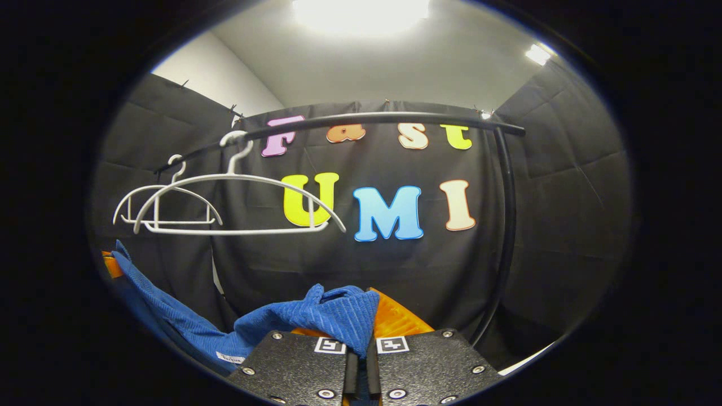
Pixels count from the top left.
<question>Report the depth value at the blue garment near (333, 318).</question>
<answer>approximately 8.5 cm</answer>
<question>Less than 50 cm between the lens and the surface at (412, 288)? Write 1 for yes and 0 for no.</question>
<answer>0</answer>
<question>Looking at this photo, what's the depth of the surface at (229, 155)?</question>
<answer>approximately 86.7 cm</answer>
